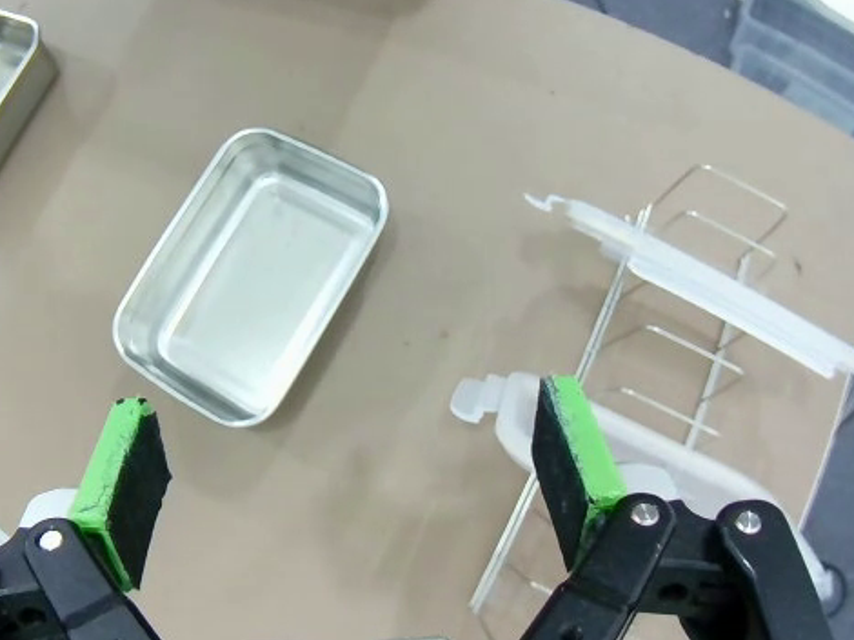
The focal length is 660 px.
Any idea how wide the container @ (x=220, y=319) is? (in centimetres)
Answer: Approximately 12.8 cm.
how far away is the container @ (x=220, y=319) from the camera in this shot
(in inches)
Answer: 18.4 in.
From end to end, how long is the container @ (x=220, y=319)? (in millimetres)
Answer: Looks like 197 mm.
